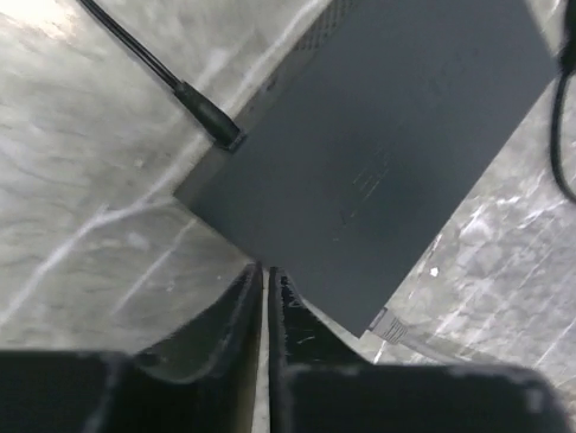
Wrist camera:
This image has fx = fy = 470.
**Question:** Compute the depth difference, the spot at pixel (471, 223) minus the spot at pixel (317, 25).
**Answer:** 3.1 inches

**Question:** Let me know the depth of the spot at pixel (138, 284).
**Answer:** 7.0 inches

**Question:** Estimate the camera's range to the spot at pixel (216, 248).
**Answer:** 7.4 inches

**Question:** Which has the lower depth value, the spot at pixel (161, 97) or the spot at pixel (426, 158)?
**Answer:** the spot at pixel (161, 97)

**Question:** Can you measure the spot at pixel (138, 284) to the spot at pixel (317, 25)?
**Answer:** 4.7 inches

**Question:** If I drew a straight line from the spot at pixel (426, 158) to the spot at pixel (161, 97), how long would it be?
**Answer:** 4.3 inches

